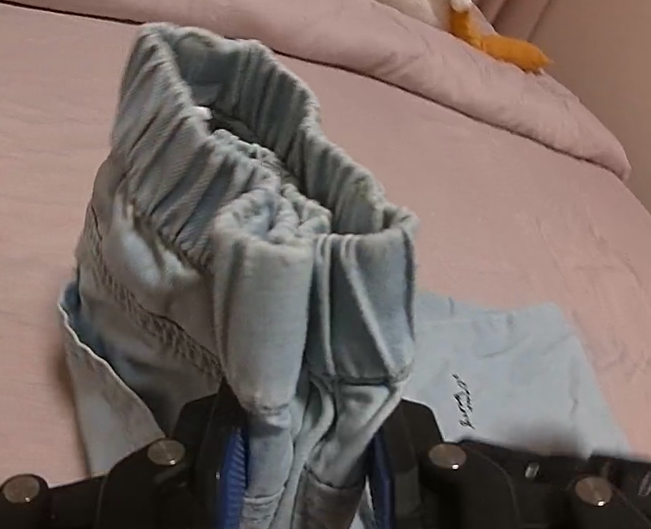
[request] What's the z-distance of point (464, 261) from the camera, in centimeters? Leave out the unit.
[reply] 39.2
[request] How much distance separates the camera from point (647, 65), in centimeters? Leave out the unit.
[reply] 113.4
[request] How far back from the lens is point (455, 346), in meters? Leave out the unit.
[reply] 0.303
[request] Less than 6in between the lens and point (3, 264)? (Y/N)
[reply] N
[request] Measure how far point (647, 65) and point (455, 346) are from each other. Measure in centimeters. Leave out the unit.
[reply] 138.0
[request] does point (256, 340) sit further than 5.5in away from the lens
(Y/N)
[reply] N
